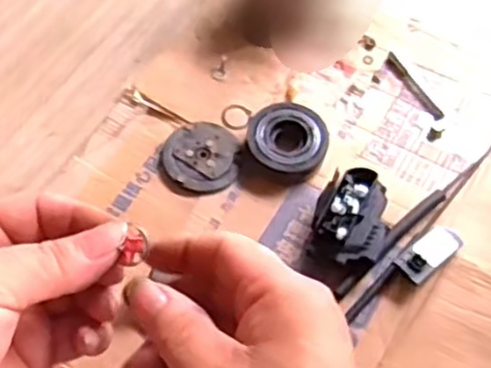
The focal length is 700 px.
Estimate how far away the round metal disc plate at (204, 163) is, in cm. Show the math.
Opposite edges: (158, 158), (237, 158)
Physical size ~ 10.3 cm
Apparent size = 237 - 158 = 79 px
Depth = focal length * physical size / apparent size = 700 * 10.3 / 79 = 91.3 cm
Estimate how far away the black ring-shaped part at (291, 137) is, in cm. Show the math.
Opposite edges: (244, 143), (329, 143)
Physical size ~ 10.9 cm
Apparent size = 329 - 244 = 85 px
Depth = focal length * physical size / apparent size = 700 * 10.9 / 85 = 89.8 cm
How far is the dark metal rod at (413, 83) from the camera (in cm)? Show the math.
Opposite edges: (387, 54), (441, 119)
Physical size ~ 11.7 cm
Apparent size = sqrt((441 - 387)**2 + (119 - 54)**2) = 85 px
Depth = focal length * physical size / apparent size = 700 * 11.7 / 85 = 96.4 cm
